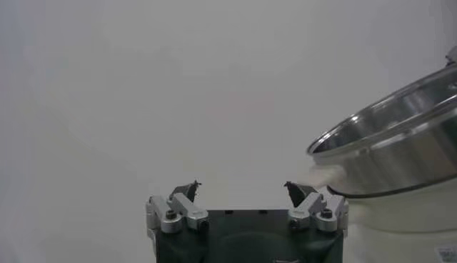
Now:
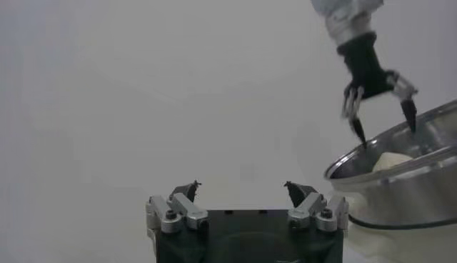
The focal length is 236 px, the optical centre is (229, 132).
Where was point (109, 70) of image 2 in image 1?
[85, 52]
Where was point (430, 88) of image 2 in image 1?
[409, 66]
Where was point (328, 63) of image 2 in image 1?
[312, 43]
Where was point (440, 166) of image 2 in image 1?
[414, 132]
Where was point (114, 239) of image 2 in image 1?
[100, 226]
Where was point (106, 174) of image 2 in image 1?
[88, 160]
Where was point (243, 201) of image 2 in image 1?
[230, 183]
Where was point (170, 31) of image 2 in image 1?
[148, 11]
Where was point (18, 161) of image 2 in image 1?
out of view
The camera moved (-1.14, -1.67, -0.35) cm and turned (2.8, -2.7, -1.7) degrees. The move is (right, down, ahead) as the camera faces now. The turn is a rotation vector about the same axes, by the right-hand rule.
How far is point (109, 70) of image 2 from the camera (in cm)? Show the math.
Match in image 1: (85, 52)
Lens distortion: small
Without the rotation = (85, 52) rotated by (-2.8, 2.7, 1.7) degrees = (104, 63)
Parallax in y = 63 - 70 = -7 px, too small to triangulate
Depth by eye ≈ 59.6 cm
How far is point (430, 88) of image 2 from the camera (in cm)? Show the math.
Match in image 1: (409, 66)
Lens distortion: small
Without the rotation = (409, 66) rotated by (-2.8, 2.7, 1.7) degrees = (427, 82)
Parallax in y = 82 - 88 = -6 px, too small to triangulate
Depth by eye ≈ 71.6 cm
